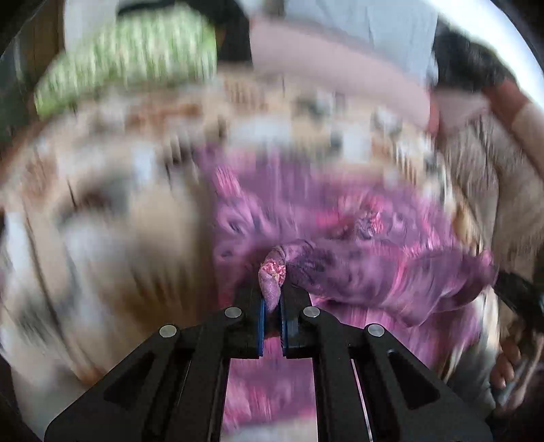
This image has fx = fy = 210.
Operator: Depth to the spot at (329, 47), please. [cm] Leave out the unit.
Robot: 40.7
Operator: So how far away from us is the spot at (334, 150) in this picture? [cm] Leave out the unit.
Robot: 36.0
Operator: Please tell me the depth of the spot at (209, 82) as seen from the camera. [cm] Leave out the unit.
Robot: 40.8
Operator: Would you say the spot at (306, 319) or the spot at (405, 129) is farther from the camera?
Robot: spot at (405, 129)
